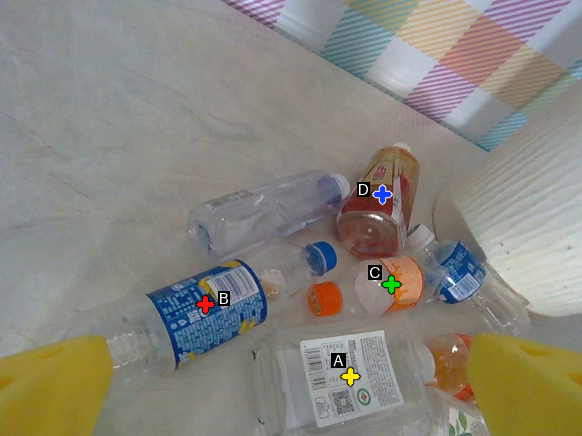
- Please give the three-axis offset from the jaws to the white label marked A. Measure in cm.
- right by 5.0 cm, down by 16.1 cm, forward by 12.8 cm
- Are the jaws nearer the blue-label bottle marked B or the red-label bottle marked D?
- the blue-label bottle
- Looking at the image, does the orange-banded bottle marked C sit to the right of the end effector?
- yes
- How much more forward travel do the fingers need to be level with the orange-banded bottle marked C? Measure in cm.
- about 20.6 cm
